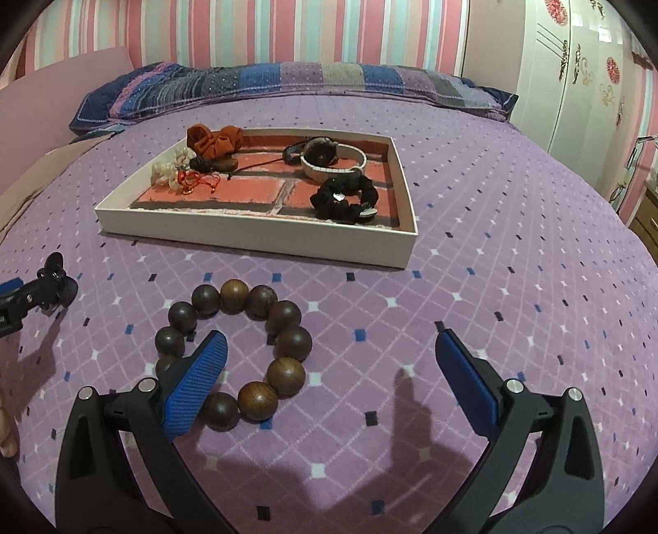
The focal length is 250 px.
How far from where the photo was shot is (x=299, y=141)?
0.35 m

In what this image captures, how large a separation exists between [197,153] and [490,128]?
95.1 cm

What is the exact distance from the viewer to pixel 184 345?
128mm

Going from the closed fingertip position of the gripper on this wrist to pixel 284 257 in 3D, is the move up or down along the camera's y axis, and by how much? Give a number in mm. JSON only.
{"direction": "up", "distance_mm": 39}

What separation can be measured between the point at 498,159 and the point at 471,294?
447mm

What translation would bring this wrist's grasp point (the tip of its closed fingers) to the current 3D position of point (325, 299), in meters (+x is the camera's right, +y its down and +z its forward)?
(-0.003, -0.011, 0.039)

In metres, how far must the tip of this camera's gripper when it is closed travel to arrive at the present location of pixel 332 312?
0.03

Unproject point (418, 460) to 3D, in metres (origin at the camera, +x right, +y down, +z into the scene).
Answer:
(0.045, 0.100, 0.092)

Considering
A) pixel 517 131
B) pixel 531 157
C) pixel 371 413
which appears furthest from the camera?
pixel 517 131

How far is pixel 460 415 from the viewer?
0.11m

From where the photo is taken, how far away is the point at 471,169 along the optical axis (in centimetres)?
36.3

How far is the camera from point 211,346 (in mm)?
97

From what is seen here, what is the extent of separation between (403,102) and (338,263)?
3.007 ft

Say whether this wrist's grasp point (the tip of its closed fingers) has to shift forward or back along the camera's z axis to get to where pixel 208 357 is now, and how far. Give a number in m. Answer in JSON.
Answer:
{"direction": "back", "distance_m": 0.036}

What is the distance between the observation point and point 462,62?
113.9 cm

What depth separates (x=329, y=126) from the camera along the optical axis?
18.05 inches

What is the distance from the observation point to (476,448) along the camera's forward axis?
3.61 inches

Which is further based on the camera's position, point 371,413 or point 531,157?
point 531,157

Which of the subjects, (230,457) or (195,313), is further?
(195,313)

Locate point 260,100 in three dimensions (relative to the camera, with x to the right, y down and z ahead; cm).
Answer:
(-24.1, -57.4, 75.2)

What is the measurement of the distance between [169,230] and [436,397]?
238mm

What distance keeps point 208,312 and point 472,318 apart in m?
0.18

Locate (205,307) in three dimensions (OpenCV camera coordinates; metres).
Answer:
(-0.077, 0.029, 0.145)

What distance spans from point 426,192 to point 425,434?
0.865 feet

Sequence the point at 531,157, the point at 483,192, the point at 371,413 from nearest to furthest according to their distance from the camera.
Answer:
1. the point at 371,413
2. the point at 483,192
3. the point at 531,157

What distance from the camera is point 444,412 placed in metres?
0.11

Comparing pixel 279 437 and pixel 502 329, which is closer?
pixel 279 437
